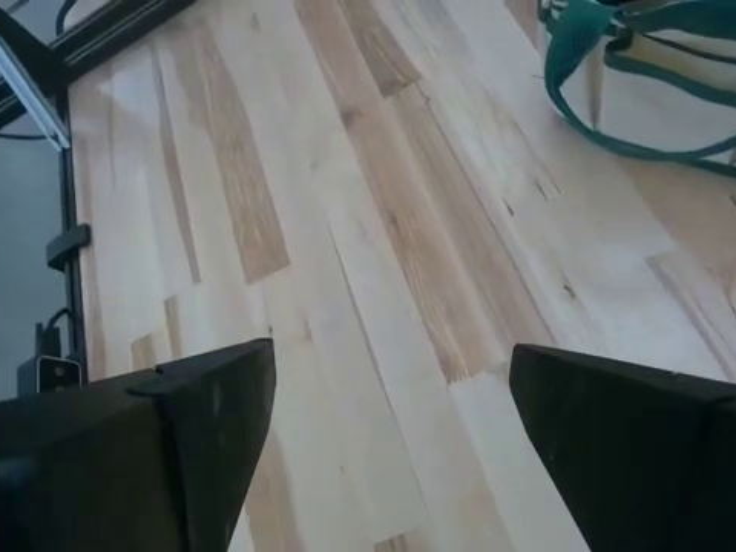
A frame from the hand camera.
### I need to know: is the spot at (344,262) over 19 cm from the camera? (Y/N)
Y

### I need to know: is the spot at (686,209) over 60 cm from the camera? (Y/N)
N

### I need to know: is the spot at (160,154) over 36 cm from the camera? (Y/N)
Y

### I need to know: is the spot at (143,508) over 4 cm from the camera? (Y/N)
Y

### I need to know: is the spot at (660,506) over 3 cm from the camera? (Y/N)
Y

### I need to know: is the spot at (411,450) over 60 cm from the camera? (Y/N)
N

